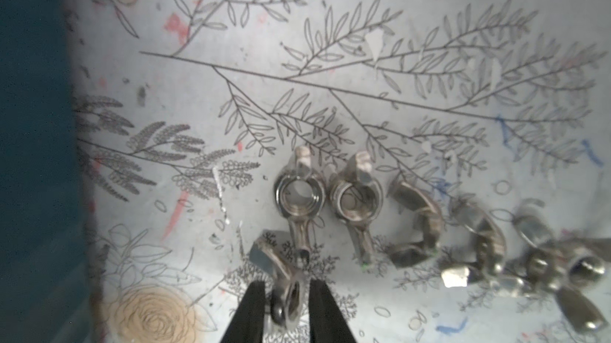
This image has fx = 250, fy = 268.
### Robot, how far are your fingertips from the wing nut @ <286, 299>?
0.2 cm

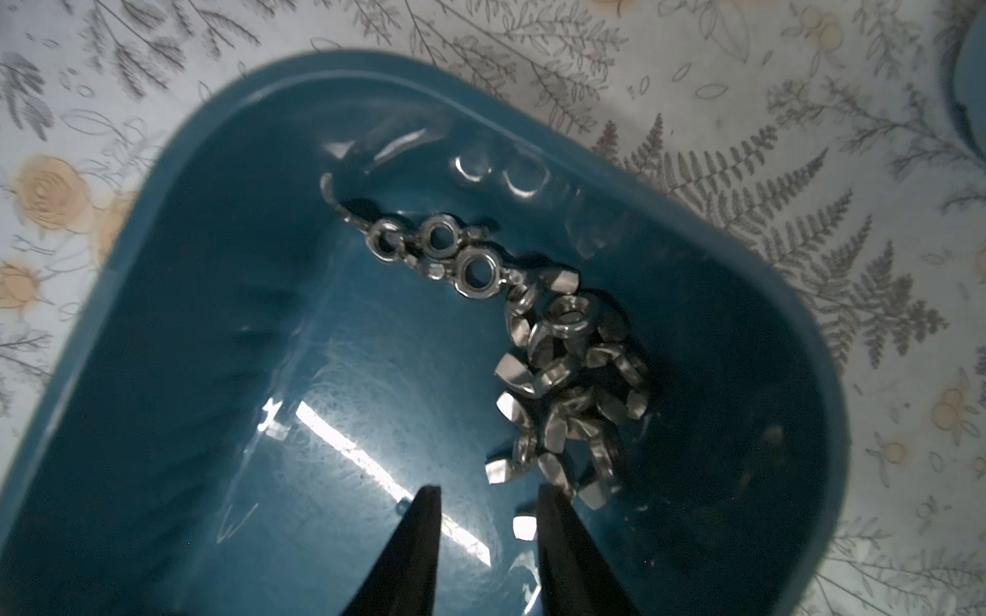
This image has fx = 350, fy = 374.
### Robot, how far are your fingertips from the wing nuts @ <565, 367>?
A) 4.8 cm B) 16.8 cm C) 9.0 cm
A

